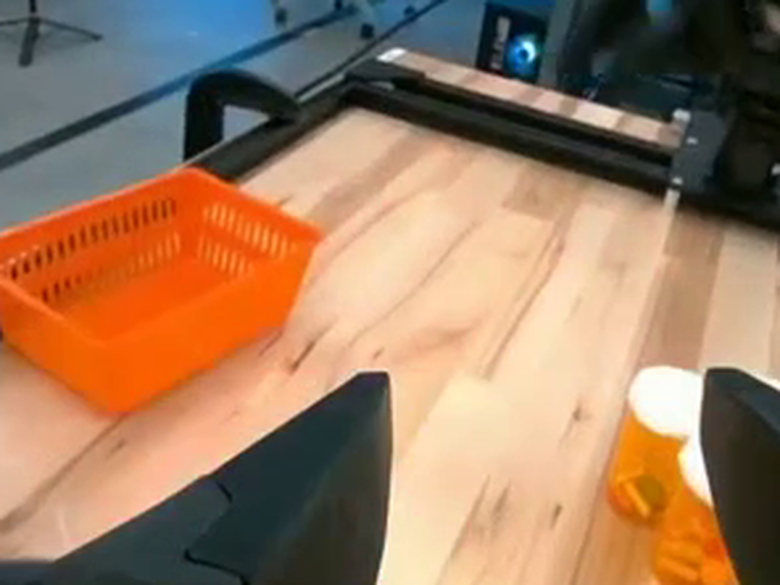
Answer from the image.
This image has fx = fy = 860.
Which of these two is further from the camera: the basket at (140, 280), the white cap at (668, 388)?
the basket
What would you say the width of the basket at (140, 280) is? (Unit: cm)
approximately 15.1 centimetres
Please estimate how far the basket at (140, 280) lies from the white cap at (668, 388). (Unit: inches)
approximately 12.1 inches
